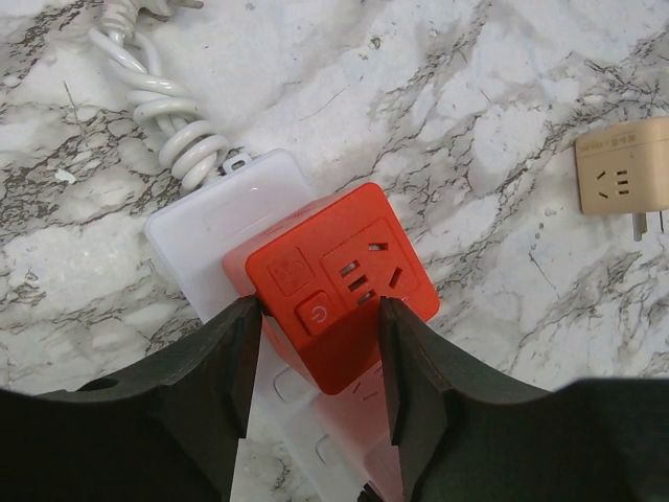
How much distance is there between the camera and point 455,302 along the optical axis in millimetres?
269

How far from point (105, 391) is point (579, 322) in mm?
325

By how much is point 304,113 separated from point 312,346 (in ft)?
0.474

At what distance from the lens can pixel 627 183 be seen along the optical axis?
0.262 metres

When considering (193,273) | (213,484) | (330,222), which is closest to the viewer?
(213,484)

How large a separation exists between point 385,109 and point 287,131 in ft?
0.206

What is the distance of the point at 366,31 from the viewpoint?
0.799 ft

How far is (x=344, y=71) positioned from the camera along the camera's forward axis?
240 millimetres

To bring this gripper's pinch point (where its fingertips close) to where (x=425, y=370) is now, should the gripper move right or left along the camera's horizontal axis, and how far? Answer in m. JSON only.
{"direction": "right", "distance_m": 0.025}

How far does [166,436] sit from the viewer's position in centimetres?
6.5

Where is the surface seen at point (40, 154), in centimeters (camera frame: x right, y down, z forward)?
(-14.1, -4.8, 19.2)

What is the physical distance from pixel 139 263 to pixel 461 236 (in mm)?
193

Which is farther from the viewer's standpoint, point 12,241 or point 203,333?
point 12,241

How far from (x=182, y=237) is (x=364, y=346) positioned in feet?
0.310

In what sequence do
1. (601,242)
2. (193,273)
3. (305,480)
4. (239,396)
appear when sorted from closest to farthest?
1. (239,396)
2. (193,273)
3. (305,480)
4. (601,242)

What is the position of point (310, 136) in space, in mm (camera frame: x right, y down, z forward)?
(-15, -68, 234)

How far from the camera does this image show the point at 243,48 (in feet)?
0.724

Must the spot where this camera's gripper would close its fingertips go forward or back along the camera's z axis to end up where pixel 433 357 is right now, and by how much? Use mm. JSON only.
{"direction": "back", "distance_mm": 58}

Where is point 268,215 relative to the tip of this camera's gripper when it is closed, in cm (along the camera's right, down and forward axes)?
(-2.6, -3.8, 4.5)

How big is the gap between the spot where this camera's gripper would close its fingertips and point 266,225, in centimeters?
6.2

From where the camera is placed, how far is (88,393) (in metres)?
0.067

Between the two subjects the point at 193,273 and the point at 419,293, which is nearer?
the point at 419,293

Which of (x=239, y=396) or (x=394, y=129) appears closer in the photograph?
(x=239, y=396)

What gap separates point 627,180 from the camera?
0.262 metres

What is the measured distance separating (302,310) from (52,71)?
0.560 feet

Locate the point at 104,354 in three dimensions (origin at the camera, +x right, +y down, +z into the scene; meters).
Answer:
(-0.117, 0.049, 0.203)

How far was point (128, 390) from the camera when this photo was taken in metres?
0.069
